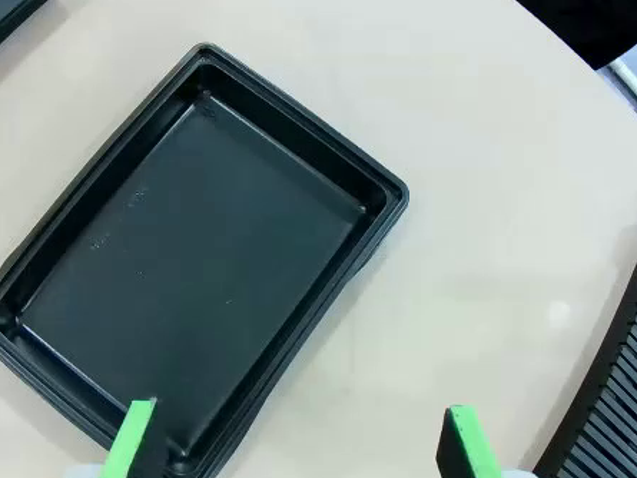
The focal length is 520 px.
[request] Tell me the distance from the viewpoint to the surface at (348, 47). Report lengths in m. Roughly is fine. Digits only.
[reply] 0.31
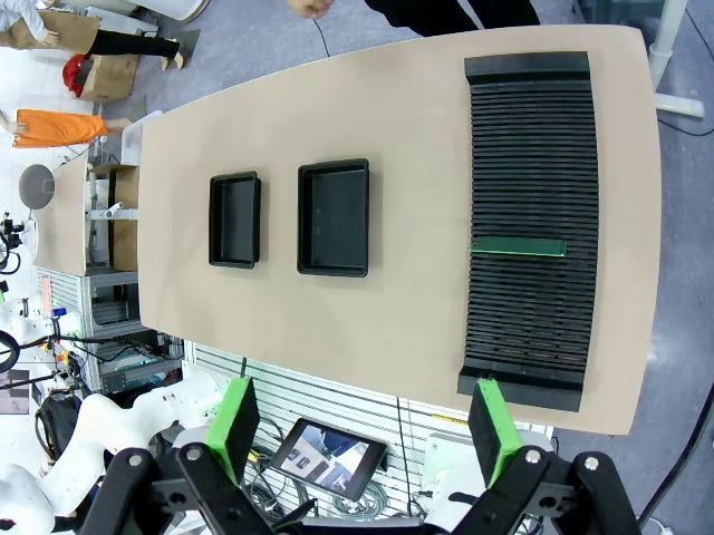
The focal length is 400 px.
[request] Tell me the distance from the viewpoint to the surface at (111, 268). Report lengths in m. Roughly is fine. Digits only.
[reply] 2.10
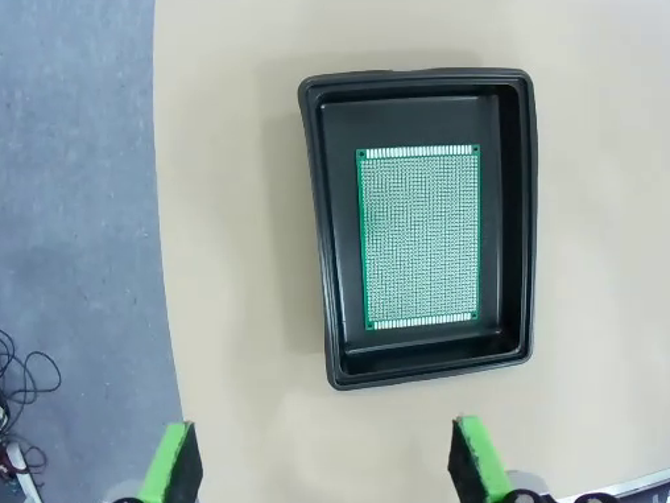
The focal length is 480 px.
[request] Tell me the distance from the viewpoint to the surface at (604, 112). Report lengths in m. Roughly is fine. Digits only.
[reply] 0.29
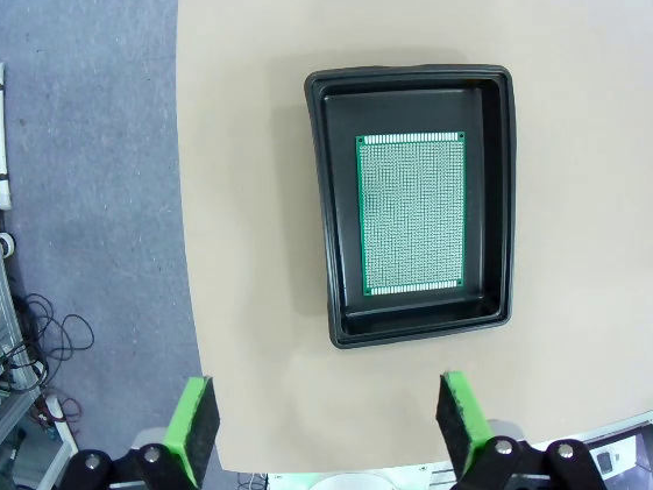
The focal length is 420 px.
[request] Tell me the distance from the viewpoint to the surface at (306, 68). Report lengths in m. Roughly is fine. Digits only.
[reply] 0.27
